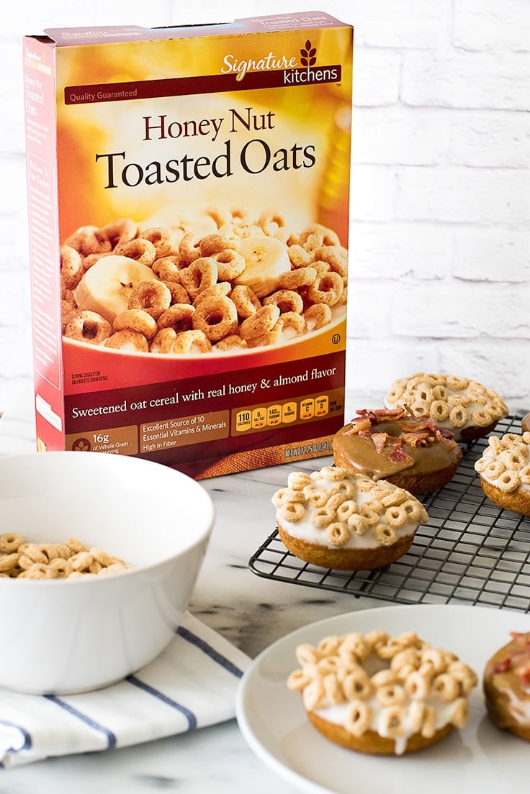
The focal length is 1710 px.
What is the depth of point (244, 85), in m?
1.070
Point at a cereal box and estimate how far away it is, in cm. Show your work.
Pixel: (191, 239)
Edges: (189, 472), (191, 27)
Apparent size = √((191 - 189)² + (472 - 27)²) = 445 px
Physical size ≈ 28.3 cm
Depth = focal length · physical size / apparent size = 1710 · 28.3 / 445 = 108.7 cm
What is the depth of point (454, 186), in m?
1.367
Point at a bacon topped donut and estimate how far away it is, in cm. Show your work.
Pixel: (398, 449)
Edges: (335, 436), (459, 463)
Apparent size = √((459 - 335)² + (463 - 436)²) = 127 px
Physical size ≈ 7.9 cm
Depth = focal length · physical size / apparent size = 1710 · 7.9 / 127 = 106.4 cm
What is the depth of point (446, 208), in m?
1.374
